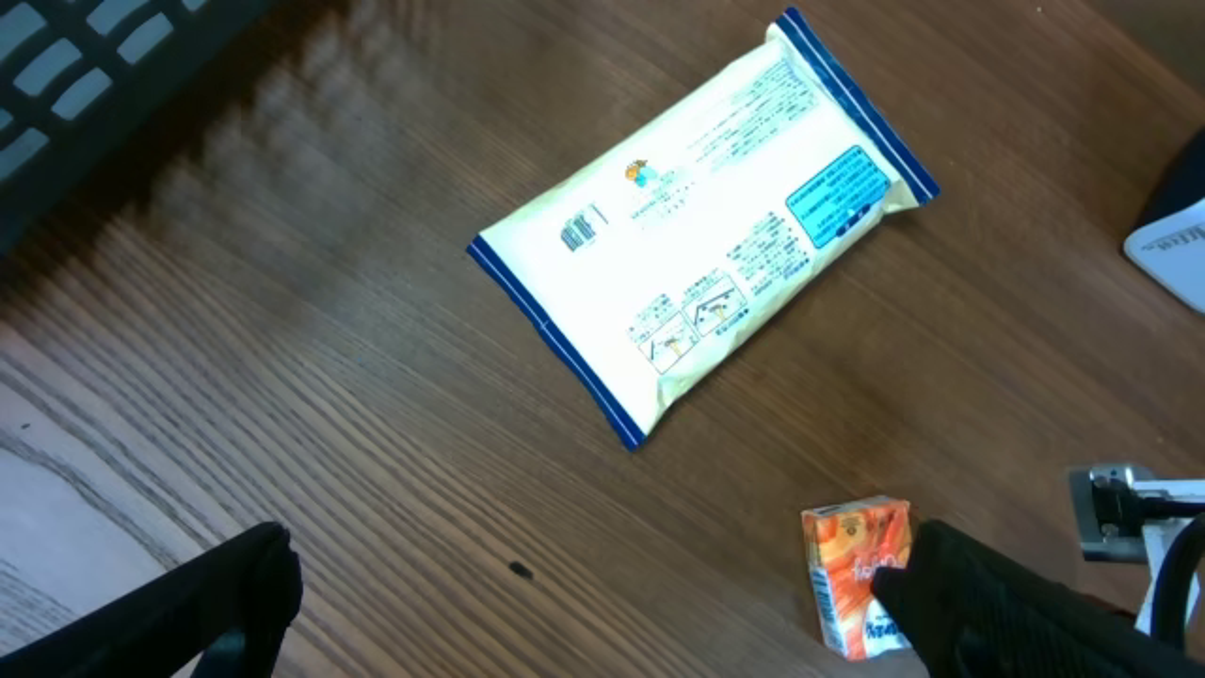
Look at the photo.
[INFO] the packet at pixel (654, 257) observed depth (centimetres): 33
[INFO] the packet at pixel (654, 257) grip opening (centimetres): 12
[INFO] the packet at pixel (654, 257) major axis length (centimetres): 23
